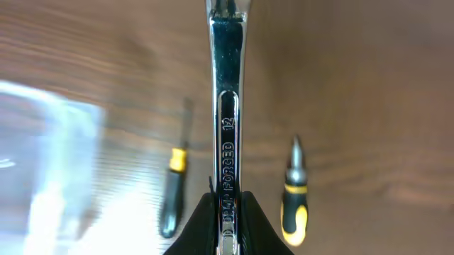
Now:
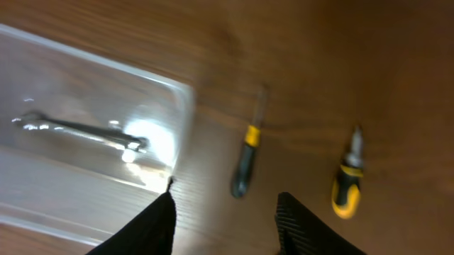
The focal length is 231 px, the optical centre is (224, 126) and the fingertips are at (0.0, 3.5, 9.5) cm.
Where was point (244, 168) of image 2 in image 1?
[171, 199]
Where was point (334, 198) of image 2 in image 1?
[282, 223]
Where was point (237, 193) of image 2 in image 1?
[167, 230]
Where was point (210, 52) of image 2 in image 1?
[120, 67]
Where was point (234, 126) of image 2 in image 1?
[156, 150]
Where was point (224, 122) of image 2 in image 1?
[144, 146]
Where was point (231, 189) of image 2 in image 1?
[160, 226]
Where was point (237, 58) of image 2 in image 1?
[153, 73]
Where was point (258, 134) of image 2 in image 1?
[184, 157]
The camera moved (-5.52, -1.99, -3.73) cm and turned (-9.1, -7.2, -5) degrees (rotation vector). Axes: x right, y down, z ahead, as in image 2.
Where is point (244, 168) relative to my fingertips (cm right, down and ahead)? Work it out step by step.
In image 1: (171, 199)
Lens distortion: small
With the camera's turn undone = (171, 199) rotated by (9.1, 7.2, 5) degrees = (198, 156)
Disparity in x = 198 - 244 = -46 px
Pixels from centre = 198 - 224 = -26 px
Depth = (focal length * move right - pixels from centre * move ahead) / disparity = (231 * (-5.52) - (-26) * (-3.73)) / (-46) = (-1275.12 - 96.98) / (-46) = -1372.1 / (-46) = 29.8 cm
Right of the camera = (x - centre x) * depth / focal length = (244 - 224) * 29.8 / 231 = 2.6 cm
Down from the camera = (y - centre y) * depth / focal length = (168 - 126) * 29.8 / 231 = 5.4 cm
From the fingertips = (right, down, depth) - fingertips = (2.6, 5.4, 29.8) - (0.0, 3.5, 9.5) = (2.6, 1.9, 20.3) cm
Between the fingers? no
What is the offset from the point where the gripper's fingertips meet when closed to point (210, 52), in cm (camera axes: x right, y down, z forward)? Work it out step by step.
In image 1: (120, 67)
Lens distortion: small
With the camera's turn undone = (120, 67) rotated by (9.1, 7.2, 5) degrees = (156, 22)
Disparity in x = 156 - 210 = -54 px
Pixels from centre = 156 - 224 = -68 px
Depth = (focal length * move right - pixels from centre * move ahead) / disparity = (231 * (-5.52) - (-68) * (-3.73)) / (-54) = (-1275.12 - 253.64) / (-54) = -1528.76 / (-54) = 28.3 cm
Right of the camera ≈ -1.8 cm
Down from the camera ≈ -9.2 cm
From the fingertips = (right, down, depth) - fingertips = (-1.8, -9.2, 28.3) - (0.0, 3.5, 9.5) = (-1.8, -12.7, 18.8) cm
Between the fingers? no
